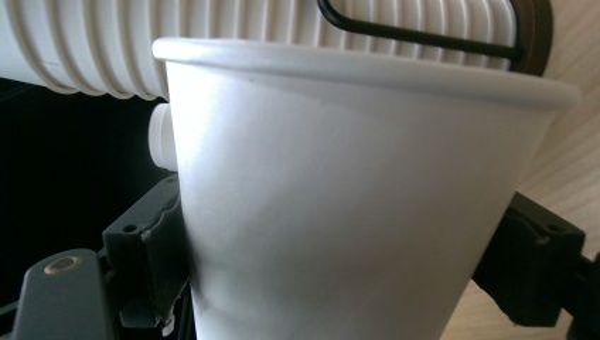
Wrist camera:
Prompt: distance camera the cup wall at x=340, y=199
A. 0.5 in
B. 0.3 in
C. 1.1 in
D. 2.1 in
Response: D. 2.1 in

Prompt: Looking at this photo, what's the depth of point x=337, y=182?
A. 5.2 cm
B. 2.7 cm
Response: A. 5.2 cm

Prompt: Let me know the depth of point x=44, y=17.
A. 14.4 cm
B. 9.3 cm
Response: A. 14.4 cm

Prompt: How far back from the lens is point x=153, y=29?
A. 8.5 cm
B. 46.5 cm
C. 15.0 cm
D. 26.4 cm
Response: C. 15.0 cm

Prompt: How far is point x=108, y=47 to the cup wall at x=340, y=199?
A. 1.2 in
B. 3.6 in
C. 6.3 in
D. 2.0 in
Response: C. 6.3 in

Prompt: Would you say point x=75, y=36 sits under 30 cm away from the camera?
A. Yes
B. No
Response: A. Yes

